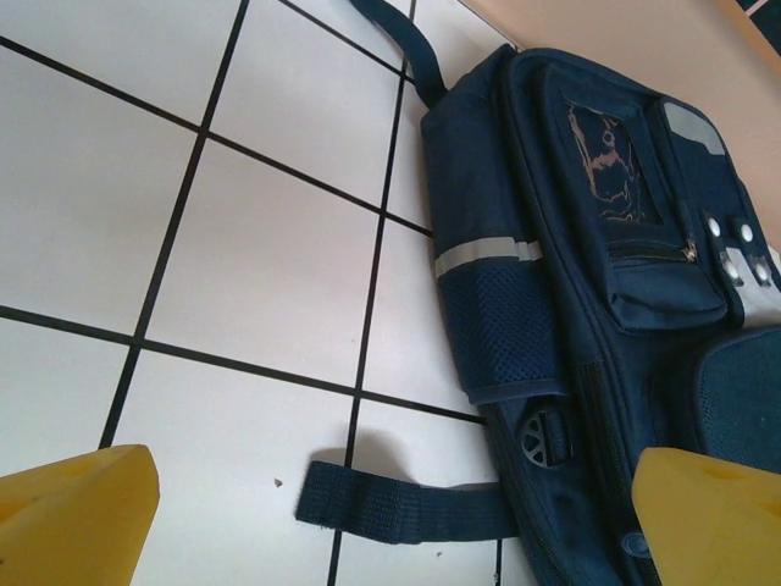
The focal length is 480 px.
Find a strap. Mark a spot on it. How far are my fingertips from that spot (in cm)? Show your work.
Where the fingertips would meet: at (395, 471), depth ≈ 9.4 cm
Strap: at (403, 501), depth ≈ 21.7 cm
Forward = object depth - fingertip depth = 21.7 - 9.4 = 12.3 cm
Right of the fingertips ≈ 0.5 cm
Down from the fingertips ≈ 5.8 cm
Distance = √(forward² + right² + down²) = √(12.3² + 0.5² + 5.8²) = 13.6 cm
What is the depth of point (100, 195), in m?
0.190
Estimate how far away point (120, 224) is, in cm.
19.1
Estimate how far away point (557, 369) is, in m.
0.242
